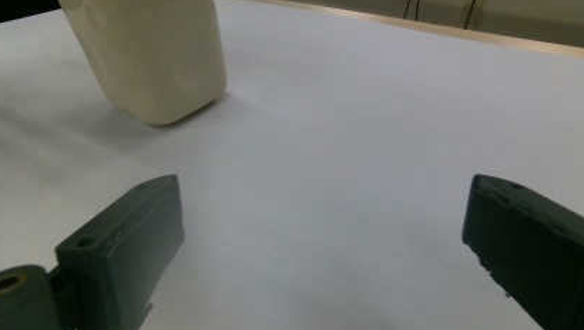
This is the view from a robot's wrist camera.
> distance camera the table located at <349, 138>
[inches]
Approximately 8.6 inches.
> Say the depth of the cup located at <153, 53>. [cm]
19.6 centimetres or so.
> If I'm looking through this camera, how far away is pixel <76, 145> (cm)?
22.2 centimetres from the camera.
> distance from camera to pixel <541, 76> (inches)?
11.0 inches or so.
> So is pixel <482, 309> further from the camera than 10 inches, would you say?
No
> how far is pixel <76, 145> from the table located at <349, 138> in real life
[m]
It comes to 0.196 metres.
